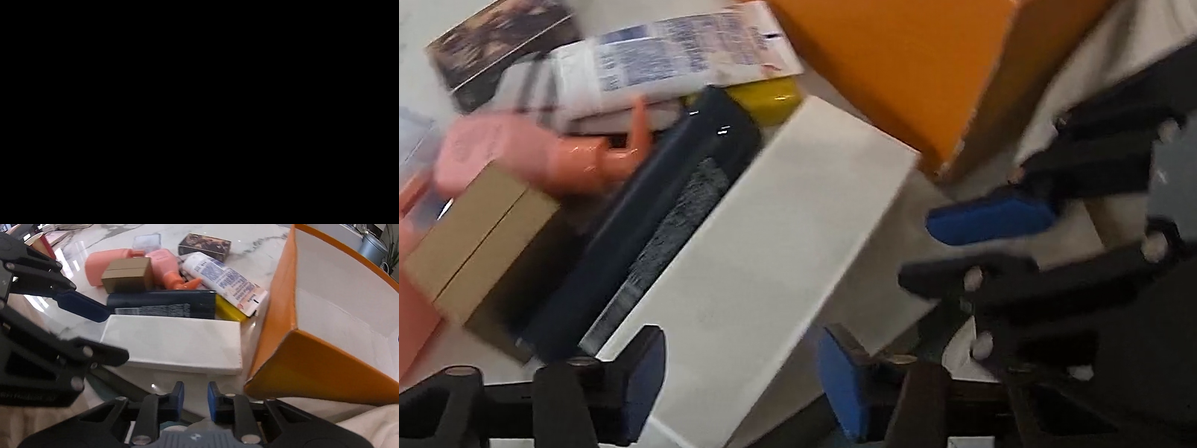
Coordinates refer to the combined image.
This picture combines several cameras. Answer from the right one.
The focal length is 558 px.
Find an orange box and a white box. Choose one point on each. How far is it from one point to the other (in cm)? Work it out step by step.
Orange box: pixel (857, 5), depth: about 22.5 cm
White box: pixel (769, 229), depth: about 21.8 cm
Difference in the image plane: about 10.3 cm
Depth difference = 22.5 - 21.8 = 0.7 cm
Total distance = sqrt(difference in the image plane^2 + depth difference^2) = sqrt(10.3^2 + 0.7^2) = 10.3 cm
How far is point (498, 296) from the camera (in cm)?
18.6
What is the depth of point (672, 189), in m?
0.219
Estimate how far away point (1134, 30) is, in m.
0.190
